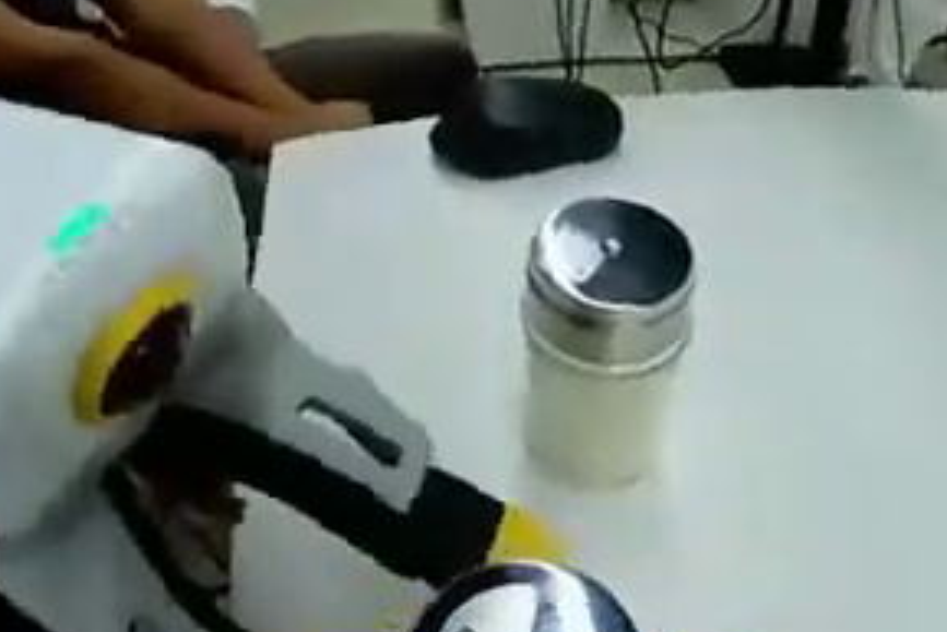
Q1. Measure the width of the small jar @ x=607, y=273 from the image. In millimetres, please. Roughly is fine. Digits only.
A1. 42

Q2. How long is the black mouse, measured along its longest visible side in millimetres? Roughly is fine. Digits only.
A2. 98

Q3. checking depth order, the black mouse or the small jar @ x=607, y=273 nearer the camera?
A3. small jar

